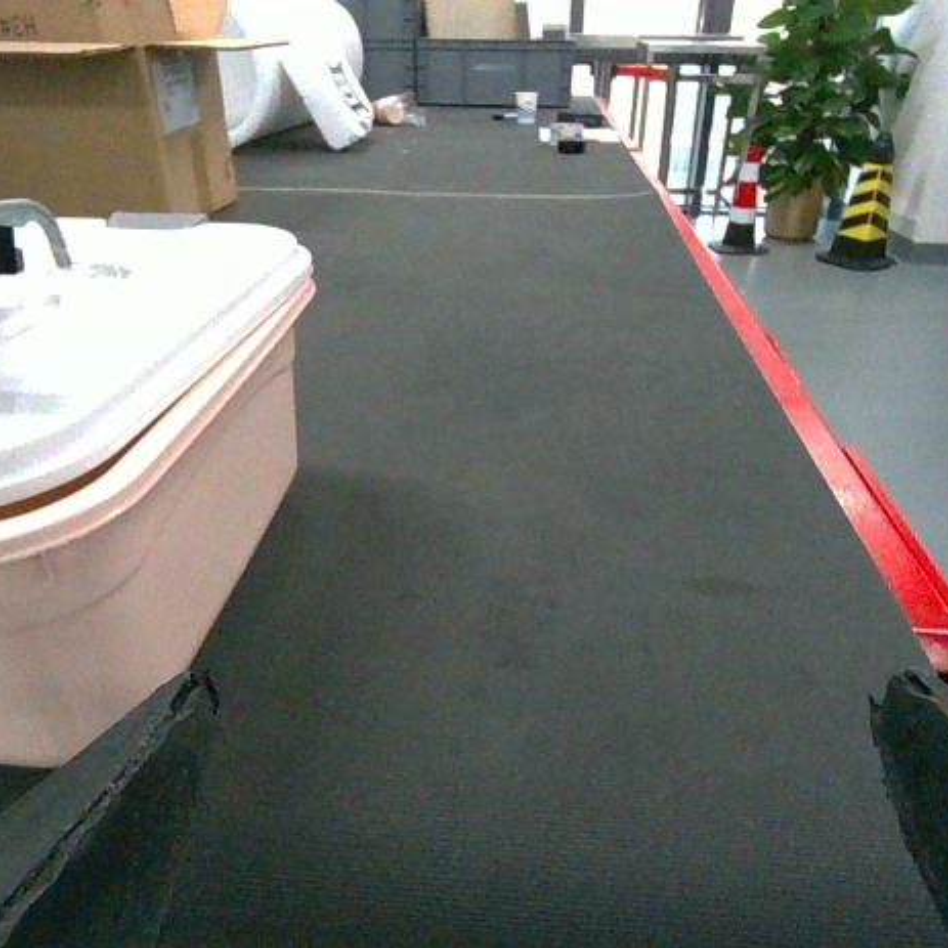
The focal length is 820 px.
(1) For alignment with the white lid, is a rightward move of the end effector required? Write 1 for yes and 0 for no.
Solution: 0
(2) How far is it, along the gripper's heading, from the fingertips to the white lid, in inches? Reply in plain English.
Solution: Moving straight along its axis, the tool tip reaches the level of the white lid after 9.2 in.
